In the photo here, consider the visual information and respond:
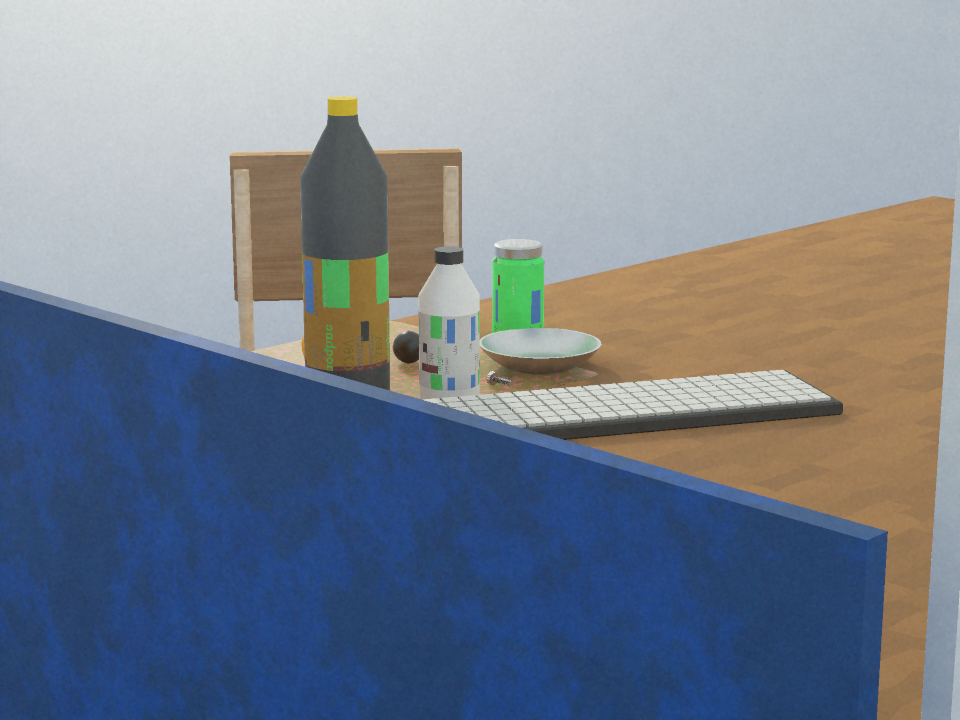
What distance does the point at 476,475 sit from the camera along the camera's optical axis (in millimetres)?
1221

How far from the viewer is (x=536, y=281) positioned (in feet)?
7.088

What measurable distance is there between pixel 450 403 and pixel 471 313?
0.102 m

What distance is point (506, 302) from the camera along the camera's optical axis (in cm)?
216.2

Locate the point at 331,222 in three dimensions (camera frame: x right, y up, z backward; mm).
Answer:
(-148, 137, -1868)

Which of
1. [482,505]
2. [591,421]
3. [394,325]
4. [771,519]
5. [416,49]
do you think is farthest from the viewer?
[416,49]

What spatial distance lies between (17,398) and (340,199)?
0.407 m

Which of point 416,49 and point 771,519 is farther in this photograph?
point 416,49

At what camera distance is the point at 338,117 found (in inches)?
73.59

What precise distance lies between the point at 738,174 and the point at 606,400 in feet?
10.284

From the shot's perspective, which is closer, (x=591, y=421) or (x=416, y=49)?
(x=591, y=421)

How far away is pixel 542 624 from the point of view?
3.946 ft

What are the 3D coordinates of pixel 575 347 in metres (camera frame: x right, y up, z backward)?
(0.107, 0.014, -2.104)

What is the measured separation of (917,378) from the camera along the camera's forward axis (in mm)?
2031

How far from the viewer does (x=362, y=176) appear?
1864mm

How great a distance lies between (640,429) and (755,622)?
2.495 ft

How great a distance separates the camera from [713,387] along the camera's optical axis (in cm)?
193.2

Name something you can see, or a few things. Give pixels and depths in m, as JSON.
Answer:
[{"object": "ball", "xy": [406, 347], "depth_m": 2.070}]
